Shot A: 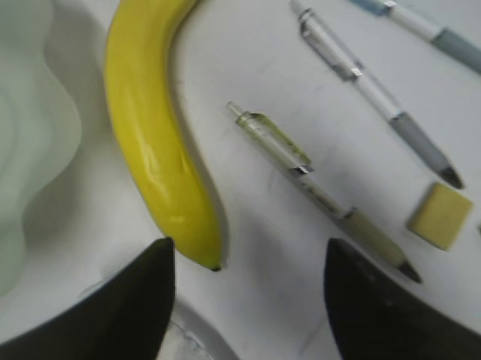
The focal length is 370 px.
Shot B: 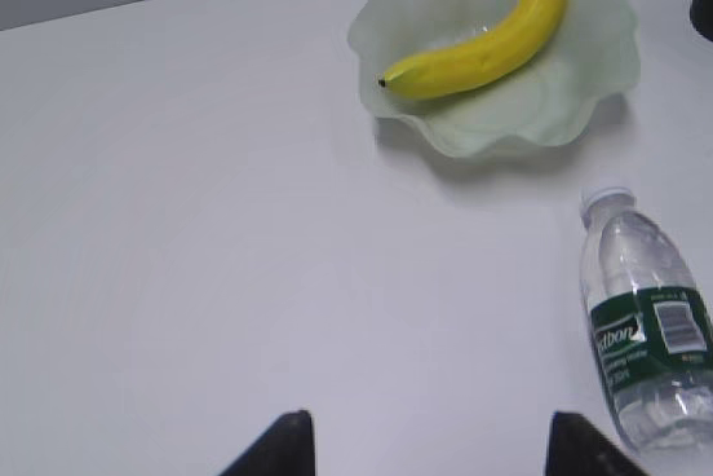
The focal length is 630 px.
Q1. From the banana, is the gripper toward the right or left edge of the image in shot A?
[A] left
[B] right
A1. [B] right

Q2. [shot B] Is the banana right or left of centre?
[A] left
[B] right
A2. [B] right

